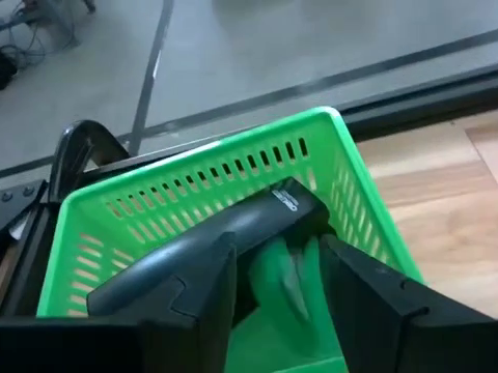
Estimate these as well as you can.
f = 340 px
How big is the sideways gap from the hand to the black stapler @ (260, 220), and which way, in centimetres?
0.5 left

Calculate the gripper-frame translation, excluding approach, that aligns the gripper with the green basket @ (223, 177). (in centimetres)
2.2 left, 0.3 up

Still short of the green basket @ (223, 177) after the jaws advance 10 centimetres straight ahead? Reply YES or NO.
NO

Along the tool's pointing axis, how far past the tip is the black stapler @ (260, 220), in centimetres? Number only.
3.1

